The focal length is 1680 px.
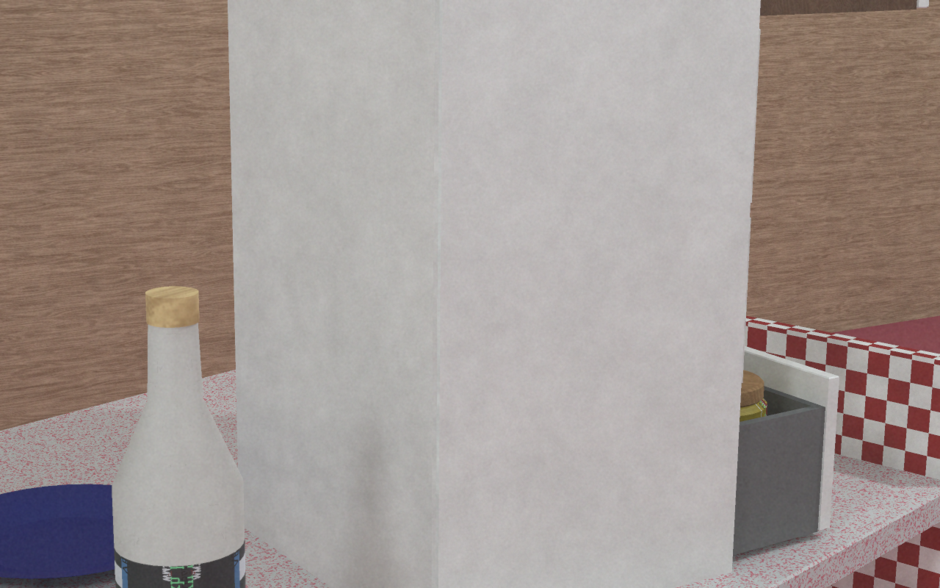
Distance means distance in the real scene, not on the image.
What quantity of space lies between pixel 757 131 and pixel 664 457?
3.62 meters

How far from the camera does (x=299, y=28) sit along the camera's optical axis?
1236 millimetres

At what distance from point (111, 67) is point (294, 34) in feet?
8.73

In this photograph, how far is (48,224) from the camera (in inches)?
149.47

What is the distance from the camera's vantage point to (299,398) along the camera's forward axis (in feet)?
4.29

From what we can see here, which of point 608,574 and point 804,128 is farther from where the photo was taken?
point 804,128

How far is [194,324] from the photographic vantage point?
955mm

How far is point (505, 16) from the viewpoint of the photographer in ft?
3.65

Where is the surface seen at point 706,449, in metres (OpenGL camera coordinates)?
(0.183, -0.120, -1.297)

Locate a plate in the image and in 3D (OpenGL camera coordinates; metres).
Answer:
[56, 531], at (-0.344, -0.198, -1.397)

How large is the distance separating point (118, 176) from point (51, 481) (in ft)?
7.89

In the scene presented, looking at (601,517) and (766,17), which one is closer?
(601,517)

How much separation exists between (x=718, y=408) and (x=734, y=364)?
36 millimetres

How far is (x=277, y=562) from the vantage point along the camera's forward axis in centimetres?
134.9

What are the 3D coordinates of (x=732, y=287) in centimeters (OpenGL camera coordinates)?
(20.0, 0.5, -127.9)

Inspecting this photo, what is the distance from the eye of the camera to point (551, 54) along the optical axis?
1.14 meters

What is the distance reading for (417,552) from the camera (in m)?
1.19

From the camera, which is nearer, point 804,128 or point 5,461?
point 5,461
